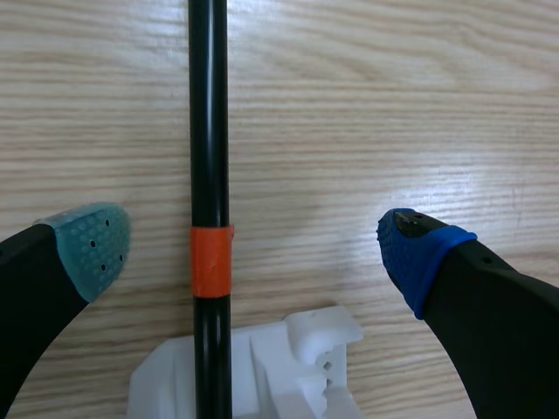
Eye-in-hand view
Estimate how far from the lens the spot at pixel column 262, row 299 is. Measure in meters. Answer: 0.143
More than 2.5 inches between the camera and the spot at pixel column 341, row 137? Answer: yep
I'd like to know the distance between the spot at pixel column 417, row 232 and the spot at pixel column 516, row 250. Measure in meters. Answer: 0.117
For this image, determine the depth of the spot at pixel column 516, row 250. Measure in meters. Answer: 0.178
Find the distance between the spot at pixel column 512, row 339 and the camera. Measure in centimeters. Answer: 6.8
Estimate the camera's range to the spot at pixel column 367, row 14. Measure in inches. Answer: 5.4
